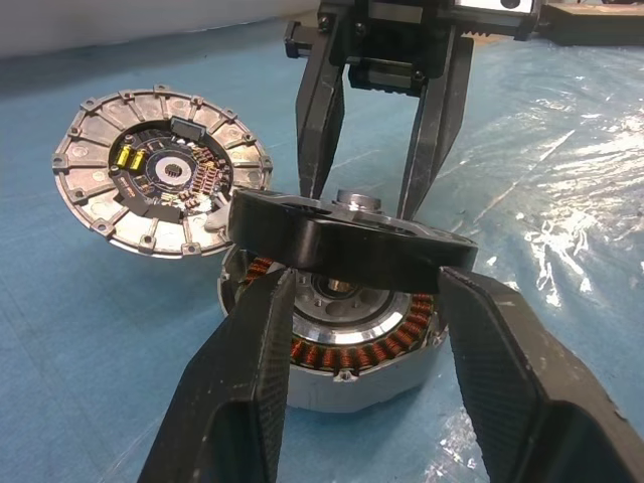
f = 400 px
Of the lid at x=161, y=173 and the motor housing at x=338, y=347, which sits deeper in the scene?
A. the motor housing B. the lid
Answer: B. the lid
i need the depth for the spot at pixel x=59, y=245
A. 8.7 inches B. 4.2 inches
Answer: A. 8.7 inches
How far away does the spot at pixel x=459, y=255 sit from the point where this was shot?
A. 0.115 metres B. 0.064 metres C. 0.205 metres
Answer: A. 0.115 metres
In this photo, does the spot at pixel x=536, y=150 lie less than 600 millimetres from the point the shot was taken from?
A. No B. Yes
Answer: B. Yes
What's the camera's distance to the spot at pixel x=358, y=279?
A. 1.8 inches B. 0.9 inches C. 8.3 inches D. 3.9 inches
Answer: D. 3.9 inches
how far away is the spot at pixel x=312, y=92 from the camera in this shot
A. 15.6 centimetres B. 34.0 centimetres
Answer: A. 15.6 centimetres
